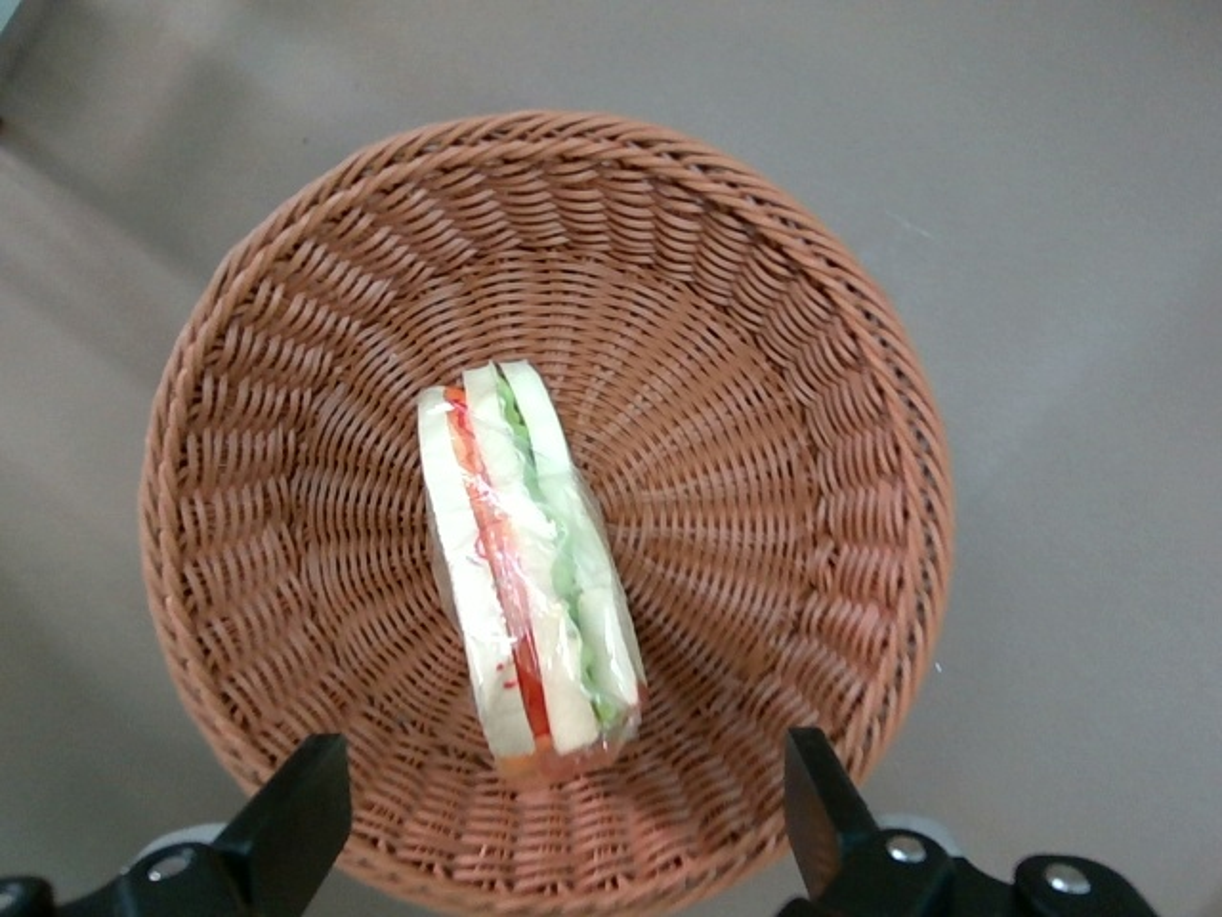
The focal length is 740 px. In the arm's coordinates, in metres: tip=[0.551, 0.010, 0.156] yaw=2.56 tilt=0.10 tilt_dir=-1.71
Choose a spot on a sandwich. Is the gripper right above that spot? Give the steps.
Sandwich: at (529, 575)
Spot straight below the gripper: (581, 637)
Error right in the picture ≈ -0.017 m
Error up in the picture ≈ 0.015 m
Picture right, in the arm's axes = (cos(yaw), sin(yaw)) = (cos(2.56), sin(2.56)) = (-0.836, 0.549)
Picture up, in the arm's axes = (-sin(yaw), cos(yaw)) = (-0.549, -0.836)
Move = error right × picture right + error up × picture up = -0.017 × (-0.836, 0.549) + 0.015 × (-0.549, -0.836) = (0.006, -0.022) m
Target = tip + move = (0.551, 0.010) + (0.006, -0.022) = (0.557, -0.012) m
Distance to move = √(0.006² + (-0.022)²) = 0.023 m
Lined up (within 0.02 m)? 0.023 ≥ 0.02, so no
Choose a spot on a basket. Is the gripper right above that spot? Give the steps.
Basket: at (802, 383)
Spot straight below the gripper: (581, 637)
Error right in the picture ≈ 0.081 m
Error up in the picture ≈ 0.076 m
Picture right, in the arm's axes = (cos(yaw), sin(yaw)) = (cos(2.56), sin(2.56)) = (-0.836, 0.549)
Picture up, in the arm's axes = (-sin(yaw), cos(yaw)) = (-0.549, -0.836)
Move = error right × picture right + error up × picture up = 0.081 × (-0.836, 0.549) + 0.076 × (-0.549, -0.836) = (-0.109, -0.019) m
Target = tip + move = (0.551, 0.010) + (-0.109, -0.019) = (0.442, -0.009) m
Distance to move = √((-0.109)² + (-0.019)²) = 0.111 m
Lined up (within 0.02 m)? 0.111 ≥ 0.02, so no
